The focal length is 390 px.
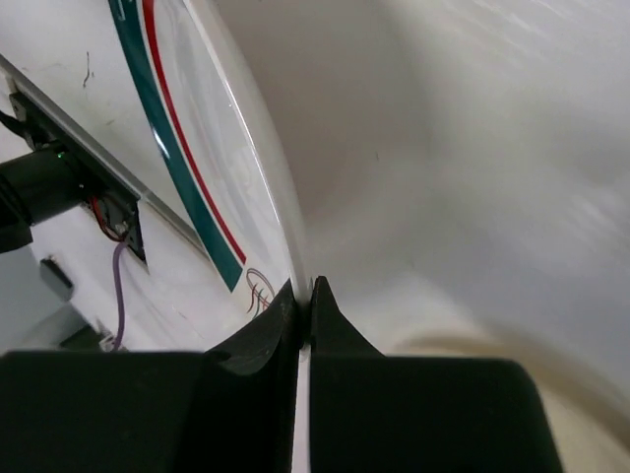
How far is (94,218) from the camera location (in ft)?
1.481

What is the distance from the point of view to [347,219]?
0.197 m

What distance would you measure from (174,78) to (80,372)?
19.3 centimetres

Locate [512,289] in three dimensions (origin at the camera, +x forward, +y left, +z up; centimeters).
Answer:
(16.0, -7.9, -2.3)

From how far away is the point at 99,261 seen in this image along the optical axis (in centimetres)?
54.5

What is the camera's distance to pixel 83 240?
1.771ft

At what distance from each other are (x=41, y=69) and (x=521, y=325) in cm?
41.2

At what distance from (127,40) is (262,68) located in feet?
0.287

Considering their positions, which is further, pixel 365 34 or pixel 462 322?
pixel 462 322

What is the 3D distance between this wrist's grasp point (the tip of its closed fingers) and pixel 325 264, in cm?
8.0

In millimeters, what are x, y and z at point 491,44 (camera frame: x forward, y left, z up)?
(118, -52, 58)

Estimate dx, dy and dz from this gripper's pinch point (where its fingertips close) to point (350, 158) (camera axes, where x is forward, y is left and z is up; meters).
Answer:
(0.026, -0.018, 0.053)

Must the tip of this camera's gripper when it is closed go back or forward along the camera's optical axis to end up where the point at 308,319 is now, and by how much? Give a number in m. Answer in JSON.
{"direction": "back", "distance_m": 0.046}

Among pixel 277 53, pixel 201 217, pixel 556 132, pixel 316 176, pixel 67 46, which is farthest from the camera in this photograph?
pixel 67 46

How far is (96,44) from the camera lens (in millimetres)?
256

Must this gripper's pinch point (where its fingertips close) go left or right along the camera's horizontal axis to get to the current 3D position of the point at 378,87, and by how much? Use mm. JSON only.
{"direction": "right", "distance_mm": 27}

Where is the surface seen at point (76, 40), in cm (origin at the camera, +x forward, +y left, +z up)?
(27.1, 17.5, 13.6)

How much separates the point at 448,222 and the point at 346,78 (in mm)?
72

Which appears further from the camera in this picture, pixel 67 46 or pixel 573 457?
pixel 67 46

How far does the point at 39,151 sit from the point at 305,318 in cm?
38.1

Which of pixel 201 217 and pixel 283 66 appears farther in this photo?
pixel 201 217

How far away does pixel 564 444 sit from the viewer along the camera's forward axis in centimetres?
18.0

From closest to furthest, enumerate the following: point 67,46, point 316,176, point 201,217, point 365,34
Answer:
point 365,34 < point 316,176 < point 201,217 < point 67,46

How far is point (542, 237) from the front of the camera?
0.462 feet

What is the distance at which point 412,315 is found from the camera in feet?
0.677

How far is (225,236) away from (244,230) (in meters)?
0.026

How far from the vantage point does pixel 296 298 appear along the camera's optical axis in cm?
11.7
